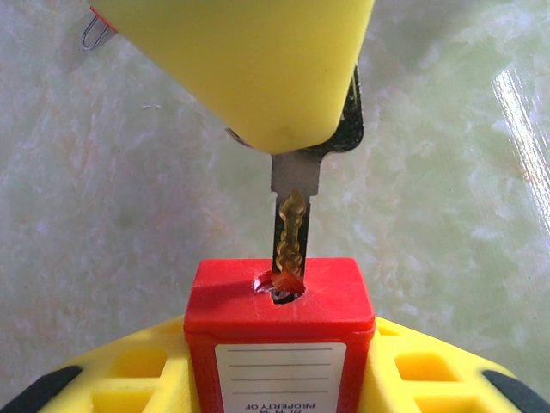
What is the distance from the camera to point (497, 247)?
0.264m

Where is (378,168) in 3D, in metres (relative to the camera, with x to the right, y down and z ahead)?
(0.092, -0.034, 0.300)

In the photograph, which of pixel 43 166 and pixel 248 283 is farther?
pixel 43 166

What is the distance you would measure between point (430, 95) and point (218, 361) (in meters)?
0.296

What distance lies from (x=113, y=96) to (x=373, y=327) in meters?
0.432

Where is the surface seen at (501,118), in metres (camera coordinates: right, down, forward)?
(0.185, -0.072, 0.273)

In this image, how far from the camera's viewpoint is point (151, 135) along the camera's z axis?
0.382 meters

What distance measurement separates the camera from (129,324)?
1.199ft

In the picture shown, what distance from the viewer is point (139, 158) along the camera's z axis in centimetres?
38.5

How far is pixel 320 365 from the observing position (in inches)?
2.76

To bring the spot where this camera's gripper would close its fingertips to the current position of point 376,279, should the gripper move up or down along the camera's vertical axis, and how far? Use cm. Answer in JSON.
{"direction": "down", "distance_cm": 3.3}

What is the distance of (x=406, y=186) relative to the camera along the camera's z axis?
29.1cm

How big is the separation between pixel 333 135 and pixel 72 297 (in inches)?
17.01

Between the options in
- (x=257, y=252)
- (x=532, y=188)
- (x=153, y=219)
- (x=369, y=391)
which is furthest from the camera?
(x=153, y=219)

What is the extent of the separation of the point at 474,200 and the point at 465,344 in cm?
11.5

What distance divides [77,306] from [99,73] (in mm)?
284

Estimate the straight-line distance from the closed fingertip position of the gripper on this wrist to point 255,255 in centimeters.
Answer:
23.5

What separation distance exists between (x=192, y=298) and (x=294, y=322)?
0.074ft

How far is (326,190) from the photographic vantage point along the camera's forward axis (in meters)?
0.313

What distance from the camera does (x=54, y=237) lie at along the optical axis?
16.28 inches

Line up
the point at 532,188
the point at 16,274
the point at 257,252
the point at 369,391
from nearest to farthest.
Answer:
the point at 369,391, the point at 532,188, the point at 257,252, the point at 16,274

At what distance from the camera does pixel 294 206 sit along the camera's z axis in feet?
0.230

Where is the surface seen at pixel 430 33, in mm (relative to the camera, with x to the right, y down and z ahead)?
(138, -153, 298)

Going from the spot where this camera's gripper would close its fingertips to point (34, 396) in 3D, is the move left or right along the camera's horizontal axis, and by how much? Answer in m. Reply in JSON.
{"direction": "left", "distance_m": 0.041}

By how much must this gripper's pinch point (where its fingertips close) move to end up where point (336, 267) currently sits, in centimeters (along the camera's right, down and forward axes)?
(1.3, -1.6, -1.6)

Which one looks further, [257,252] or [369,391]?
[257,252]

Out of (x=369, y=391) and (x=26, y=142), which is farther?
(x=26, y=142)
